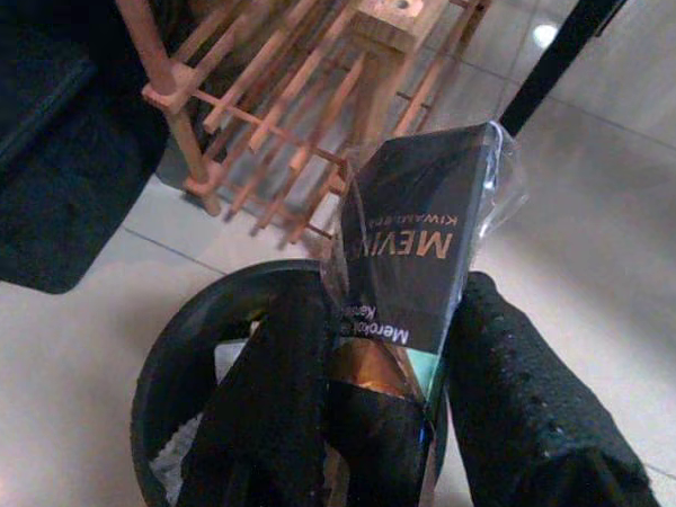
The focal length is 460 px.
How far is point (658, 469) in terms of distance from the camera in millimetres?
575

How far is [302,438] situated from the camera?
0.061 m

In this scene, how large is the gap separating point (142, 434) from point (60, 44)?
38.5 centimetres

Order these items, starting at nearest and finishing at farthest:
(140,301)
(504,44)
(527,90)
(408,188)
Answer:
(408,188) < (527,90) < (140,301) < (504,44)

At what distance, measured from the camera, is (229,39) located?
1.430 feet

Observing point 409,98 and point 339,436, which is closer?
point 339,436

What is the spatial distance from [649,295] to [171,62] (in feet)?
2.261

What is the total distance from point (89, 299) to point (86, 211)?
116mm

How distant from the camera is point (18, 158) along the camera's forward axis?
42.5 cm

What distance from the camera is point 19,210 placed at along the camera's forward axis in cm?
45.4

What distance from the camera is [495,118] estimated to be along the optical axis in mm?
738

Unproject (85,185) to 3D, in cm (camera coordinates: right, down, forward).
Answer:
(-28.8, -7.8, 52.4)

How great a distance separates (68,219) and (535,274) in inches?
23.98

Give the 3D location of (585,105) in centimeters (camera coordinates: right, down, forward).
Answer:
(42.1, -25.2, 76.9)

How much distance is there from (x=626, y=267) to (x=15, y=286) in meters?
0.839

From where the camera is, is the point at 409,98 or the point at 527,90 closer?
the point at 527,90

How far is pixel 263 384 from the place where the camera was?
0.065 m

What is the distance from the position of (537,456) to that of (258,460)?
0.116ft

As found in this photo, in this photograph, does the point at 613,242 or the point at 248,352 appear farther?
the point at 613,242

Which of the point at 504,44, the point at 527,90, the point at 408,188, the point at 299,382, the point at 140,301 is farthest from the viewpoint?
the point at 504,44

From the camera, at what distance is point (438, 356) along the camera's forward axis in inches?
3.08

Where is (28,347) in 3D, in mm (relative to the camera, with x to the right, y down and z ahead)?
(-374, 114, 555)

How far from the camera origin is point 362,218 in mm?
97
